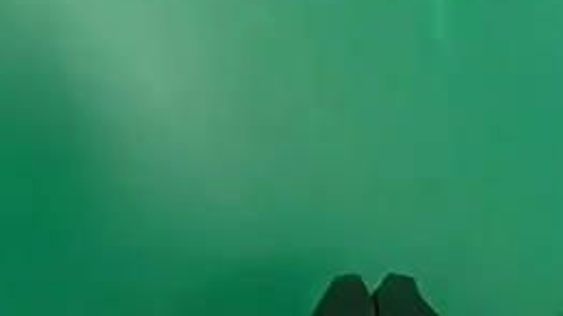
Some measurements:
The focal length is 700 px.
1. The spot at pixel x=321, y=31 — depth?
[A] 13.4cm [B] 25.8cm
[A]
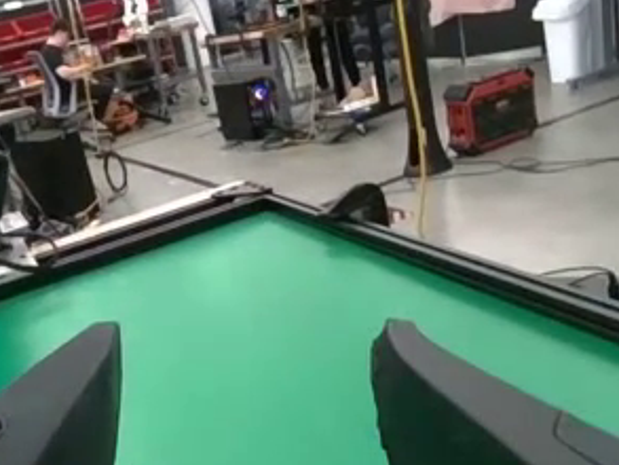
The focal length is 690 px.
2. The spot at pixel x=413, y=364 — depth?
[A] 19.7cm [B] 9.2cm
[B]
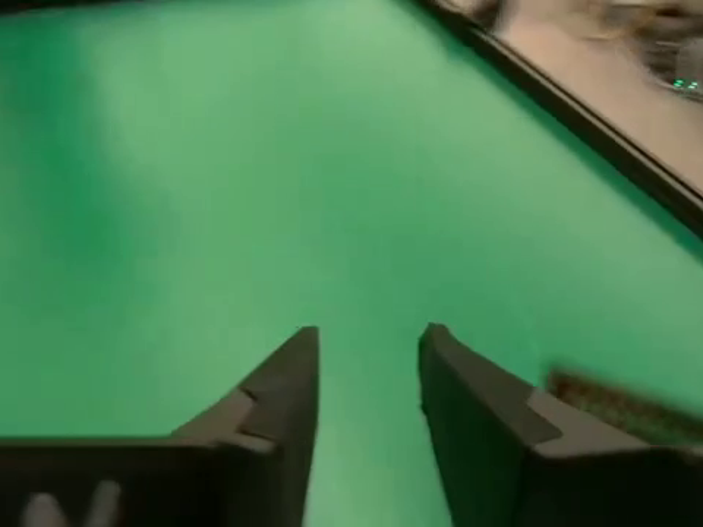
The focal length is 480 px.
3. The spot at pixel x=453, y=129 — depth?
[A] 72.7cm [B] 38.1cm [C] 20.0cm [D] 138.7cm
[B]
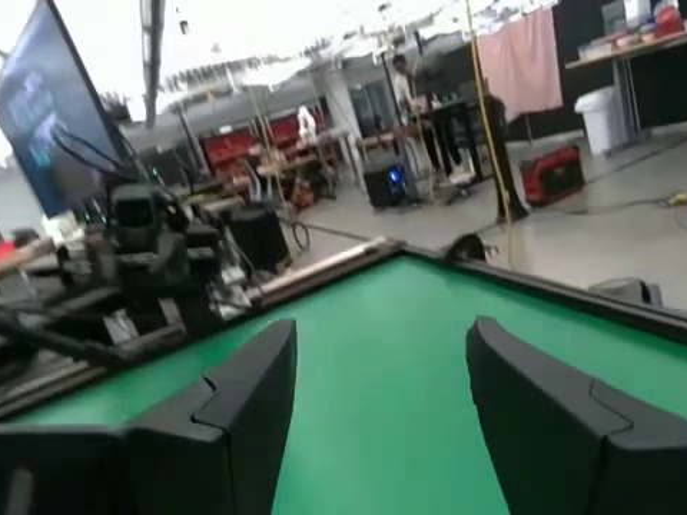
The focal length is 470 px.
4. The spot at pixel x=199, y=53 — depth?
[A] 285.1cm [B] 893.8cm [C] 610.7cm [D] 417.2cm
[D]
